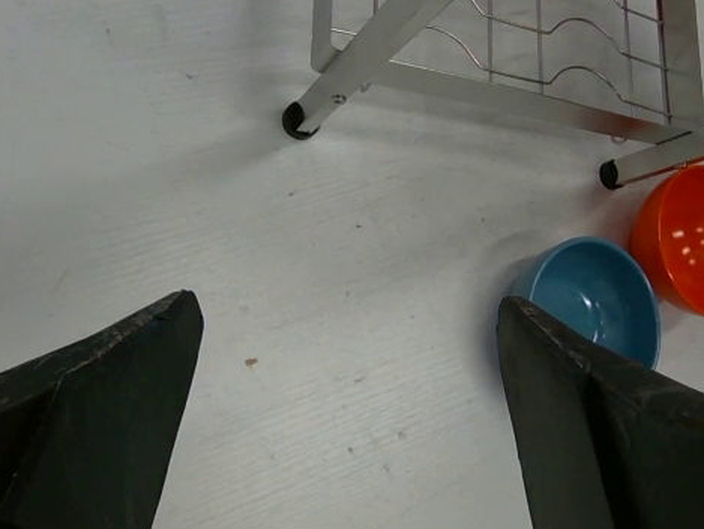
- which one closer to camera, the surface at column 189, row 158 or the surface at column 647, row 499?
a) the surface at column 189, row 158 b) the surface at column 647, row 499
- b
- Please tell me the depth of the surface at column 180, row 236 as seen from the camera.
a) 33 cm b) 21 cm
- a
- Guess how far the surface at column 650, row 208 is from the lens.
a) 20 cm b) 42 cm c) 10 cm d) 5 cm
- b
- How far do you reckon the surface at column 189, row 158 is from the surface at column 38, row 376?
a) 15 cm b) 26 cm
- b
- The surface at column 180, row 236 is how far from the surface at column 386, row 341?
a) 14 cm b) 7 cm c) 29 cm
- a
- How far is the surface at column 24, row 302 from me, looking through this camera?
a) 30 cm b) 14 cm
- a
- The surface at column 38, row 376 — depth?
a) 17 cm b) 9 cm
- b
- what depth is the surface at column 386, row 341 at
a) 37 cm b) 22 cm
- a
